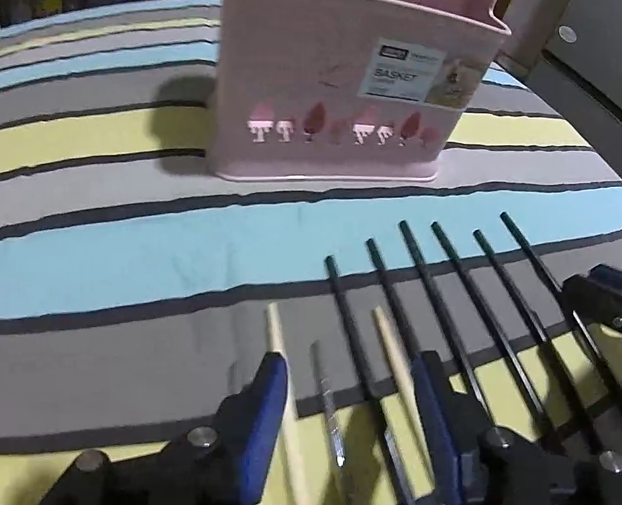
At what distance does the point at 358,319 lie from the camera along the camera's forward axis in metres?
0.17

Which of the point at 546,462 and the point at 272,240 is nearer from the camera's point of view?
the point at 546,462

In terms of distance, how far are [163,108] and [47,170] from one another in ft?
0.29

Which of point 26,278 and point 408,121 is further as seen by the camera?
point 408,121

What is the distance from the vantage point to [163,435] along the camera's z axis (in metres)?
0.12

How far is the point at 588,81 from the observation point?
0.85m

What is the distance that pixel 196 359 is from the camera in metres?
0.14

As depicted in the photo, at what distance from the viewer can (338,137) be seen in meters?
0.20

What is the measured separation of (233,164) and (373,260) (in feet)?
0.30

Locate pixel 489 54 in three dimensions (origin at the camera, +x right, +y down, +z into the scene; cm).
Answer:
(9.0, -10.4, 16.9)

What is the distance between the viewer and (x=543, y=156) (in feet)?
0.94

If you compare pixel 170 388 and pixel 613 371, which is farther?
pixel 613 371

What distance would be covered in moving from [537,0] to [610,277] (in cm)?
303.4

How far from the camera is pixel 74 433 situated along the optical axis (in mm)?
116

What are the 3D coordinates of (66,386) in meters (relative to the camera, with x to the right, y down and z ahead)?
(-0.098, 0.052, 0.126)

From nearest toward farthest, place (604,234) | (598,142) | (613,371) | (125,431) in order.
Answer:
(125,431) → (613,371) → (604,234) → (598,142)

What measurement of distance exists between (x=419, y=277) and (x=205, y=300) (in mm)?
103

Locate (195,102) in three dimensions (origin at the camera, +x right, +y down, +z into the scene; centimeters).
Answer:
(-8.1, -10.3, 24.6)

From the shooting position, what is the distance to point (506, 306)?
0.613ft

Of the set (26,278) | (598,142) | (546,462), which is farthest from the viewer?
(598,142)

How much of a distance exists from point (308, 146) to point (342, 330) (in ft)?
0.33

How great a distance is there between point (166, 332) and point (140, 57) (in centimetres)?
24.7

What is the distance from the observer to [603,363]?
172 mm
